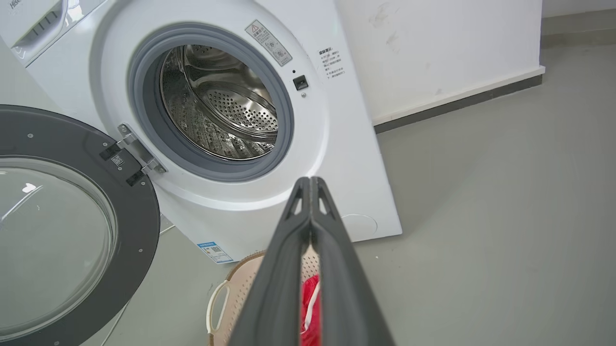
1. Which is the more distant of the spot at pixel [299, 53] and the spot at pixel [141, 116]?
spot at pixel [141, 116]
2. What is the true 3D distance from the hinge at [140, 154] to the spot at pixel [479, 323], in millimeters? Number only.
806
3. Straight-line distance, the spot at pixel [563, 180] to the spot at pixel [517, 280], in millimeters? Number only.
325
4. What depth would a depth sensor at the camera report for the hinge at [140, 154], in millimeters? Number only.
553
